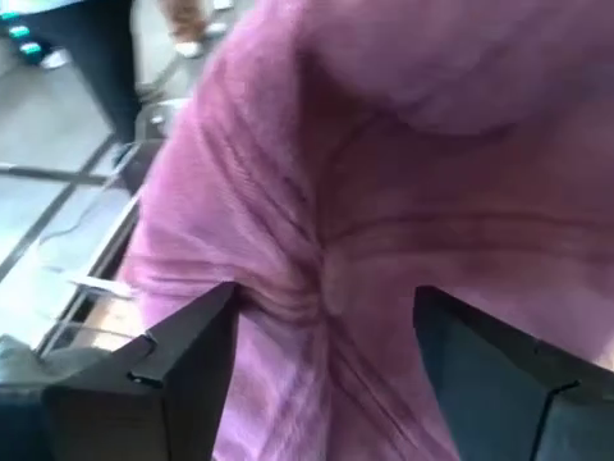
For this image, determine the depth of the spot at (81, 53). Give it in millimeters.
1263mm
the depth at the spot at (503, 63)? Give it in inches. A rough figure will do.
4in
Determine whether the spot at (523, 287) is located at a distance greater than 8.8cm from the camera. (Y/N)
Y
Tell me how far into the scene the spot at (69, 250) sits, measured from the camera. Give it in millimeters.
1705mm
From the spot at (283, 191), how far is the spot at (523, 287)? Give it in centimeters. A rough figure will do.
8cm
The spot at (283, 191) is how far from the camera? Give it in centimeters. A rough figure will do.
10cm
